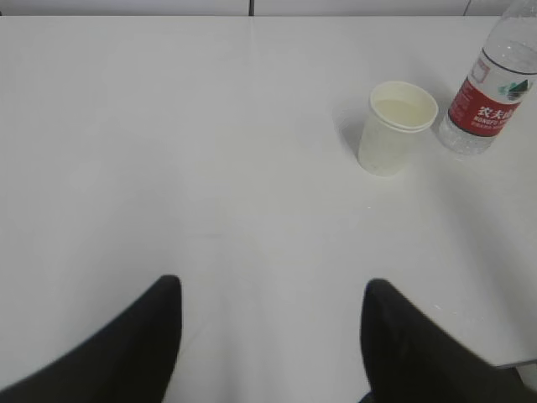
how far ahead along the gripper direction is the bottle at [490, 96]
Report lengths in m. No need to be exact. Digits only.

0.34

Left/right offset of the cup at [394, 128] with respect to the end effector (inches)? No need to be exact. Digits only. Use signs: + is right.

+5

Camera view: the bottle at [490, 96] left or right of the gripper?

right

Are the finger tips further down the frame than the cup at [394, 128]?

yes

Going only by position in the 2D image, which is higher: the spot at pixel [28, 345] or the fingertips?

the fingertips

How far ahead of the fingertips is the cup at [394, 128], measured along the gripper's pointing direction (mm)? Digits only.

293

